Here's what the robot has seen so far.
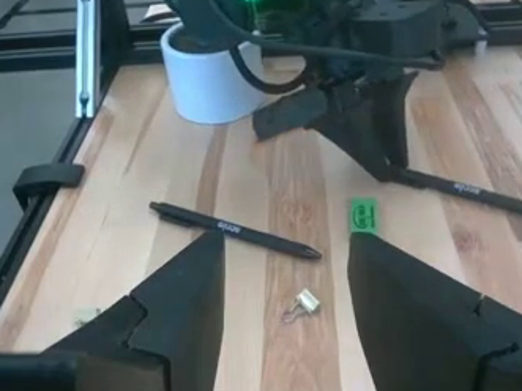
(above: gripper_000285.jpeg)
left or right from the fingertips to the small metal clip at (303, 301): right
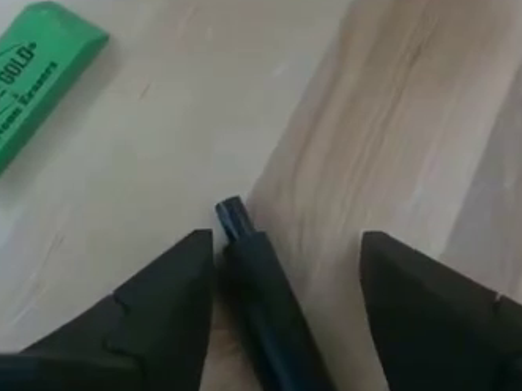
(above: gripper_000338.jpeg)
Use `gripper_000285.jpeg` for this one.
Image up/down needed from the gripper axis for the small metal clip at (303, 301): down
